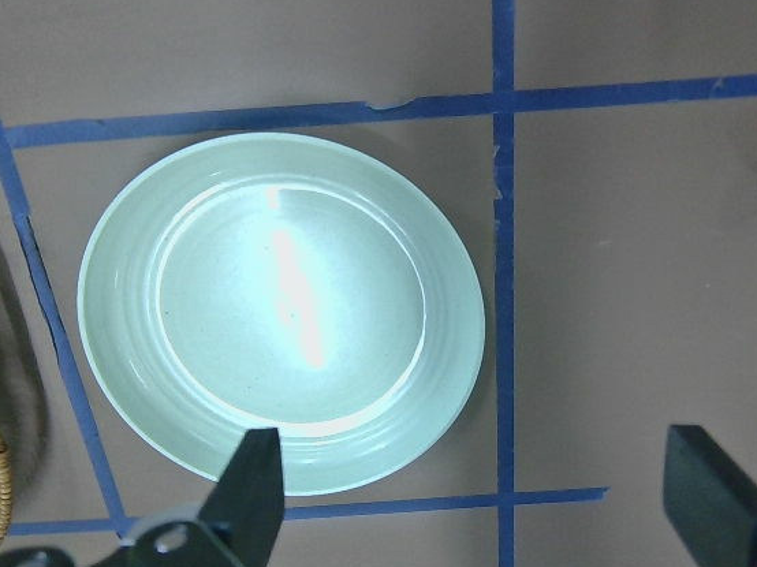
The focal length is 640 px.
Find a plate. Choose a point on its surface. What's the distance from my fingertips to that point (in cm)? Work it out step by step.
Where the fingertips would meet: at (471, 441), depth ~ 15.9 cm
Plate: at (273, 282), depth ~ 32.3 cm
Ahead = object depth - fingertip depth = 32.3 - 15.9 = 16.4 cm
Right of the fingertips ~ -8.8 cm
Down from the fingertips ~ -4.1 cm
Distance = sqrt(ahead**2 + right**2 + down**2) = sqrt(16.4**2 + (-8.8)**2 + (-4.1)**2) = 19.1 cm
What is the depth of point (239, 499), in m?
0.11
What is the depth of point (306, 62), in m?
0.29
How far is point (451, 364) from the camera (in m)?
0.33
